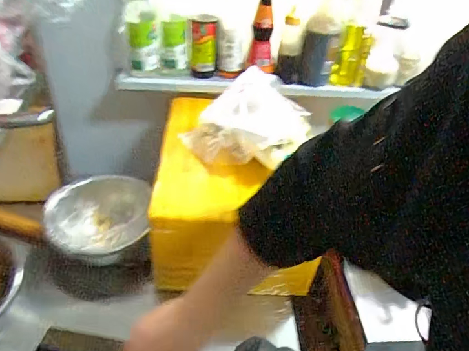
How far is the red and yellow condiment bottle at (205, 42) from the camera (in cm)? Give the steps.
Opposite edges: (204, 14), (203, 78)
Physical span ≈ 14.5 cm
Span in pixels = sqrt((204 - 203)^2 + (78 - 14)^2) = 64 px
Focal length ≈ 370 px
Distance from the camera = focal length * physical span / span in pixels = 370 * 14.5 / 64 = 83.8 cm
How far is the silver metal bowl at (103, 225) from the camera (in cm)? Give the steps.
Opposite edges: (42, 220), (147, 220)
Physical span ≈ 21.8 cm
Span in pixels = 147 - 42 = 105 px
Distance from the camera = focal length * physical span / span in pixels = 370 * 21.8 / 105 = 76.8 cm
